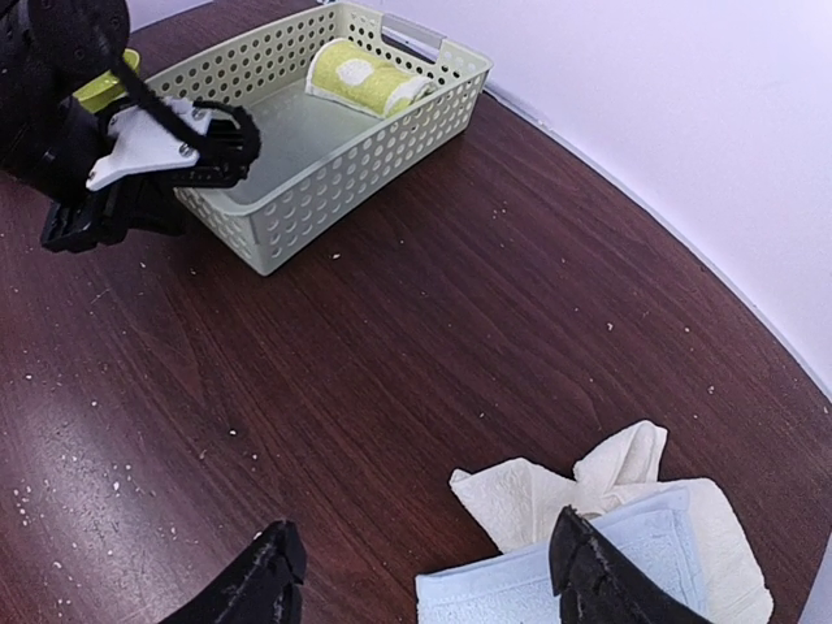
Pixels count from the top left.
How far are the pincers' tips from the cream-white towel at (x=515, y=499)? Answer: Distance from the claw tips to the cream-white towel at (x=515, y=499) is estimated at 6.9 in.
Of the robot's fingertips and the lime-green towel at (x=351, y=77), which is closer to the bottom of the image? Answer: The robot's fingertips are nearer the bottom of the image than the lime-green towel at (x=351, y=77).
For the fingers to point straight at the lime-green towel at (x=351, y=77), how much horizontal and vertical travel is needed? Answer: In its own frame, the gripper should go toward the lime-green towel at (x=351, y=77) by 2.8 in to the left and 5.5 in up.
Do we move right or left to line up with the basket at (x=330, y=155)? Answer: Measured against the claw, the basket lies left.
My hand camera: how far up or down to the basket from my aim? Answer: In the wrist camera image, the vertical offset of the basket from the gripper's pointing line is 2.7 in up.
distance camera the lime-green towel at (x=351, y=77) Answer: From where the picture was taken, the lime-green towel at (x=351, y=77) is about 15.2 in away.
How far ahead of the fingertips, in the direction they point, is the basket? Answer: The forward offset of the basket from the gripper's fingertips along the approach axis is 9.2 in.
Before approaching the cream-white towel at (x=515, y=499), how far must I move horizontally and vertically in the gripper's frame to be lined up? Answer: The in-plane displacement from the gripper axis to the cream-white towel at (x=515, y=499) amounts to 2.1 in to the right and 4.7 in down.
